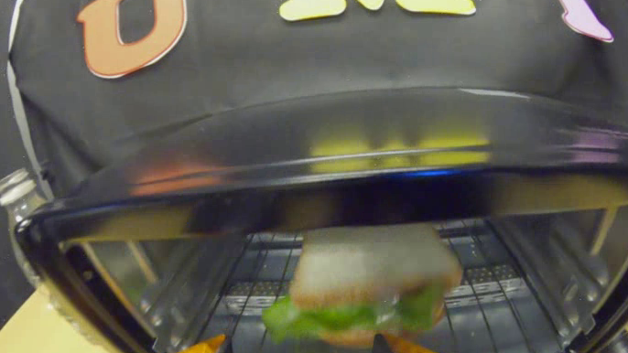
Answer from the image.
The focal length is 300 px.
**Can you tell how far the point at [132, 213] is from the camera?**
approx. 8.4 centimeters

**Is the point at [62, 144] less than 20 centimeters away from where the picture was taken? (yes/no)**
no

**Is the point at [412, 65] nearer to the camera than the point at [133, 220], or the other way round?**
the point at [133, 220]

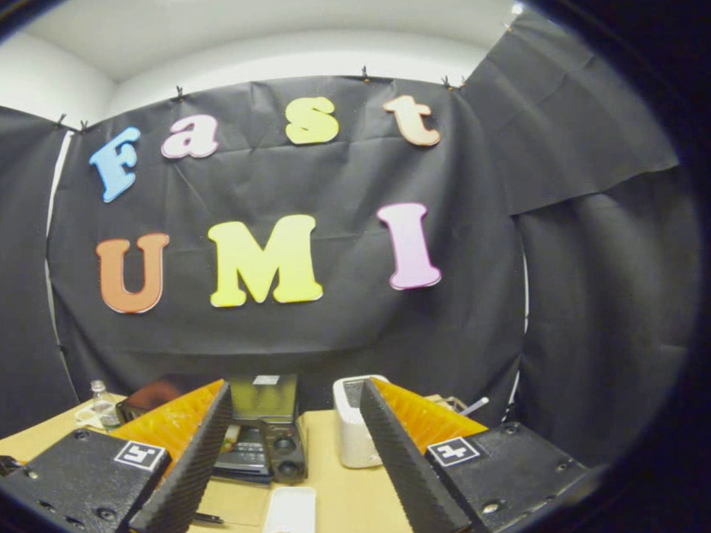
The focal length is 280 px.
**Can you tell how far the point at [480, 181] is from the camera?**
approx. 86.7 centimeters

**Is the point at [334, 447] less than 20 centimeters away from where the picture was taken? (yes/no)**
no

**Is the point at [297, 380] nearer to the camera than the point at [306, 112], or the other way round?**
the point at [297, 380]

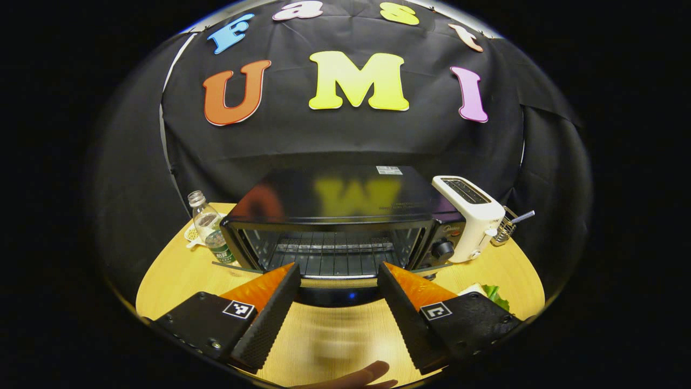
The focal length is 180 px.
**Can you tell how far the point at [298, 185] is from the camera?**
approx. 26.8 centimeters

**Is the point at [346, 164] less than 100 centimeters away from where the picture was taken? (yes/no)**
yes

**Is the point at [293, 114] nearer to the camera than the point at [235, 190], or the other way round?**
the point at [293, 114]

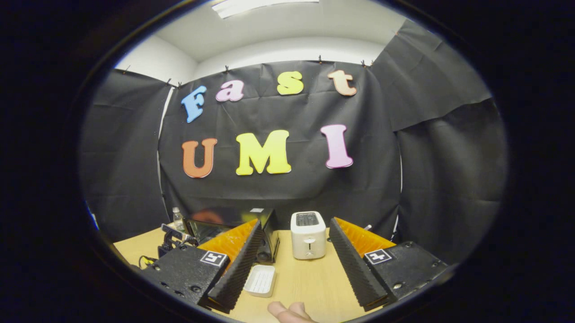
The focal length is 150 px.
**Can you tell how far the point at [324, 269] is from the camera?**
approx. 33.7 centimeters

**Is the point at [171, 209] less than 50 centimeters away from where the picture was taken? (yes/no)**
no

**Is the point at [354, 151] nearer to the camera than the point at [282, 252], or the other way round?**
the point at [282, 252]

